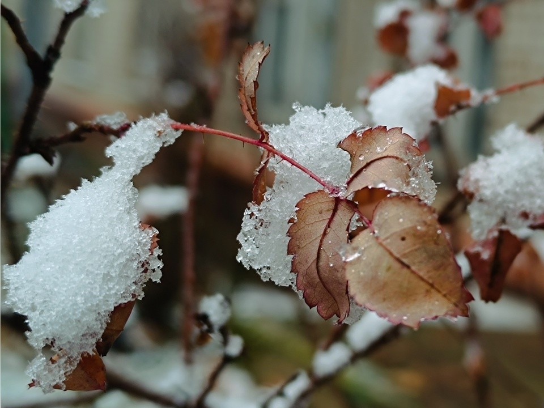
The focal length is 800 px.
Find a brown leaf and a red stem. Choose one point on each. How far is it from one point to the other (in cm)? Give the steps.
Brown leaf: pixel (406, 266), depth ≈ 15.3 cm
Red stem: pixel (262, 145), depth ≈ 16.8 cm
Offset in the image plane ≈ 3.7 cm
Depth offset = 16.8 - 15.3 = 1.5 cm
Distance = sqrt(offset in the image plane^2 + depth offset^2) = sqrt(3.7^2 + 1.5^2) = 4.0 cm
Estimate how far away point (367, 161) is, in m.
0.17
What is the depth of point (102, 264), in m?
0.17
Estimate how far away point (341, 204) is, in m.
0.16
